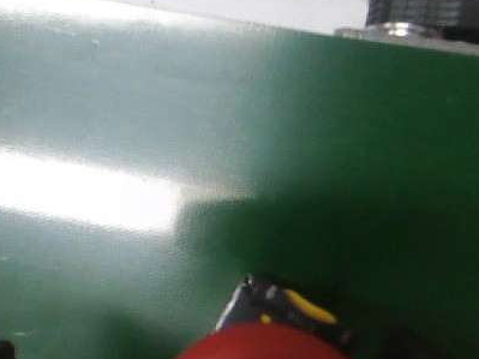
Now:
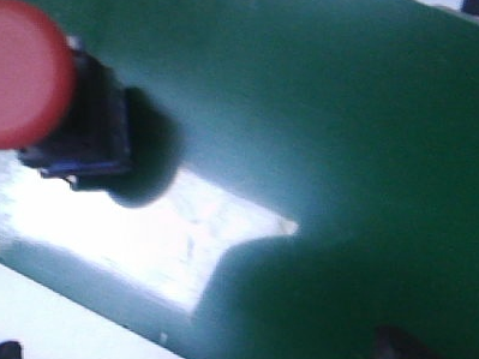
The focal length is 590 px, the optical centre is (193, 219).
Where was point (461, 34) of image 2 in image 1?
[378, 57]
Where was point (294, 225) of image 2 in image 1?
hidden
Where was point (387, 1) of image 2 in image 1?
[283, 38]
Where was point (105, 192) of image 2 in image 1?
out of view
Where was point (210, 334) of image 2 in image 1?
out of view
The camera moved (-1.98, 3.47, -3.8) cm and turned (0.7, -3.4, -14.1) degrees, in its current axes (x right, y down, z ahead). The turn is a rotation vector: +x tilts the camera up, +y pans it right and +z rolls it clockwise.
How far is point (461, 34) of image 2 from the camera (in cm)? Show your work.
Match in image 1: (378, 57)
Lens distortion: small
With the camera's turn undone = (378, 57) rotated by (-0.7, 3.4, 14.1) degrees = (450, 116)
Parallax in y = 116 - 34 = 82 px
Pixels from centre = 116 - 219 = -103 px
Depth = (focal length · move down - pixels from centre · move ahead) / parallax = (590 · 3.47 - (-103) · (-3.8)) / 82 = (2047.3 - 391.4) / 82 = 1655.9 / 82 = 20.2 cm
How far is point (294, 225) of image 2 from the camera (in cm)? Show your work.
Match in image 1: hidden, so can't triangulate
Depth ≈ 20.8 cm
